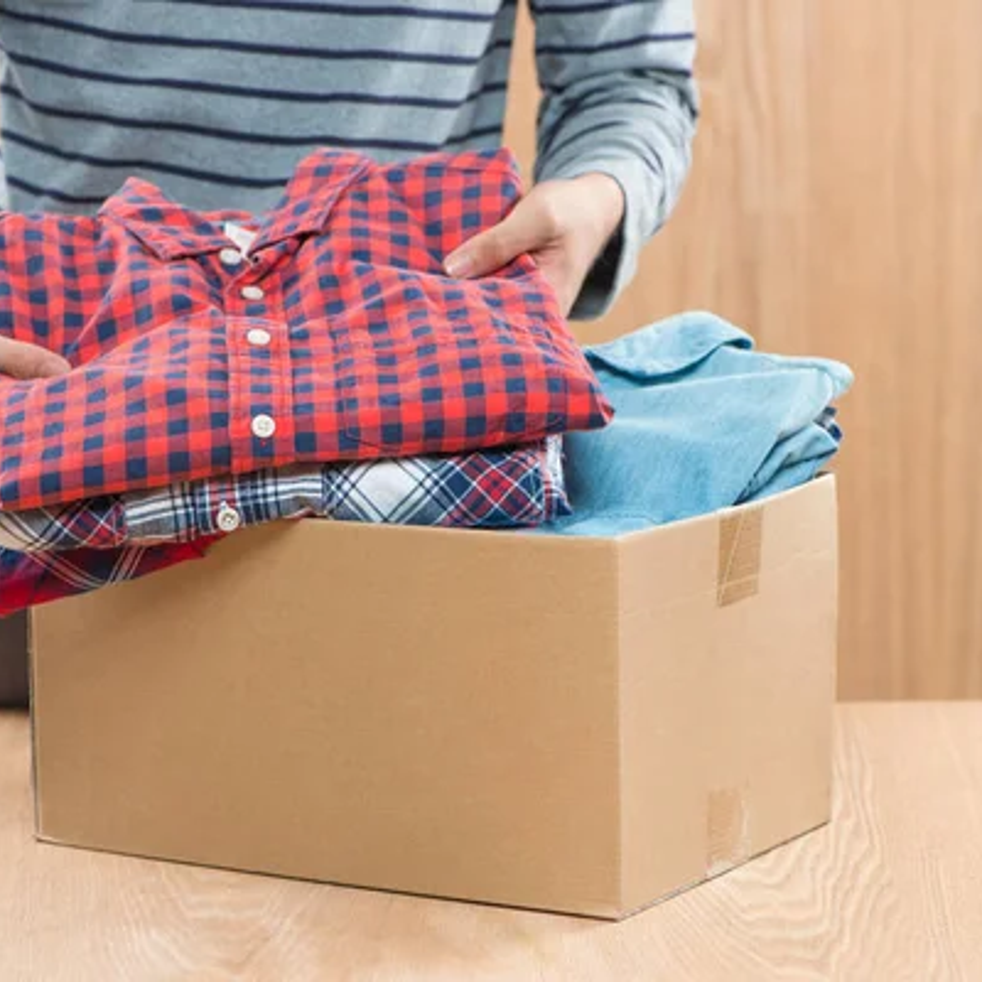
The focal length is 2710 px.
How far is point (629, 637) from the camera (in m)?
1.333
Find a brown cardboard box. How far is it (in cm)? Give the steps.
Location: (452, 705)
Endpoints: (40, 727), (828, 691)
Size in pixels = √((828 - 40)² + (727 - 691)²) = 789 px
Physical size ≈ 40.3 cm
Distance = focal length × physical size / size in pixels = 2710 × 40.3 / 789 = 138.4 cm
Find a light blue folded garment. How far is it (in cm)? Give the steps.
Location: (695, 425)
Endpoints: (541, 529), (848, 369)
Size in pixels = √((848 - 541)² + (529 - 369)²) = 346 px
Physical size ≈ 18.3 cm
Distance = focal length × physical size / size in pixels = 2710 × 18.3 / 346 = 143.3 cm
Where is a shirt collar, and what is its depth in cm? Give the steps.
Location: (209, 224)
Endpoints: (104, 217), (367, 165)
Size in pixels = √((367 - 104)² + (217 - 165)²) = 268 px
Physical size ≈ 14.5 cm
Distance = focal length × physical size / size in pixels = 2710 × 14.5 / 268 = 146.6 cm
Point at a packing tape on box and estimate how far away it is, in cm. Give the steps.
Location: (740, 556)
Endpoints: (730, 605), (747, 509)
Size in pixels = √((747 - 730)² + (605 - 509)²) = 97 px
Physical size ≈ 5.0 cm
Distance = focal length × physical size / size in pixels = 2710 × 5.0 / 97 = 139.7 cm
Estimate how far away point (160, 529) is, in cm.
135.3
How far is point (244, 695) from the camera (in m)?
1.402
